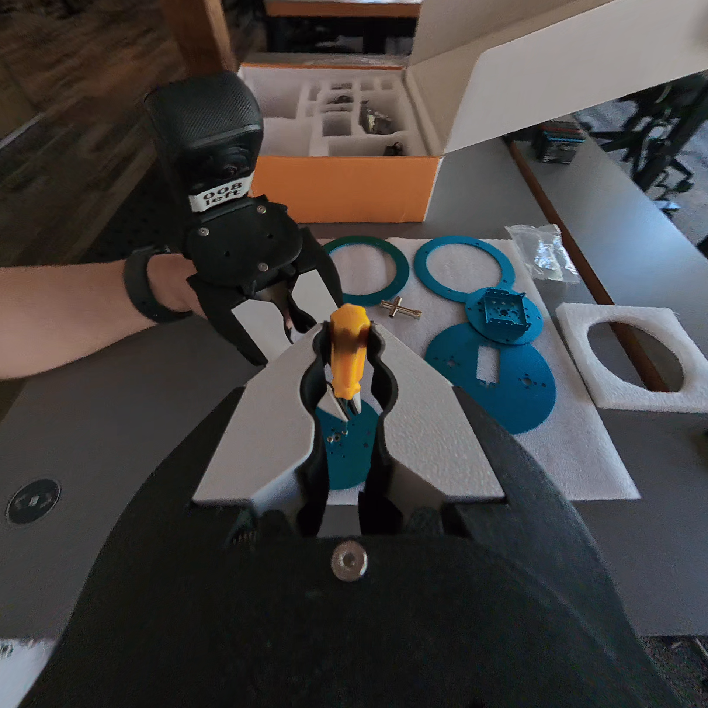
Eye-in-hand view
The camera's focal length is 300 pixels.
Operator: I'm trying to tell which is farther from the camera, the point at (358, 313) or the point at (434, 469).
A. the point at (358, 313) B. the point at (434, 469)
Robot: A.
Operator: Compare the point at (121, 6) with the point at (652, 290): which one is closer to the camera?
A. the point at (652, 290) B. the point at (121, 6)
Robot: A.
Operator: What's the distance between the point at (177, 313) and the point at (437, 212)?
A. 0.06 metres B. 0.20 metres C. 0.11 metres D. 0.37 metres
Robot: D.
Operator: What's the z-distance of the point at (177, 313) from the camera?
A. 0.27 metres B. 0.15 metres C. 0.49 metres
Robot: A.
Operator: Work out how far the point at (437, 212) is from the camera's viewpoint.
A. 0.43 metres B. 0.28 metres
Robot: A.
Operator: If I'm looking through this camera, how far away is the point at (606, 298)?
A. 0.35 metres B. 0.21 metres C. 0.57 metres D. 0.94 metres
Robot: A.
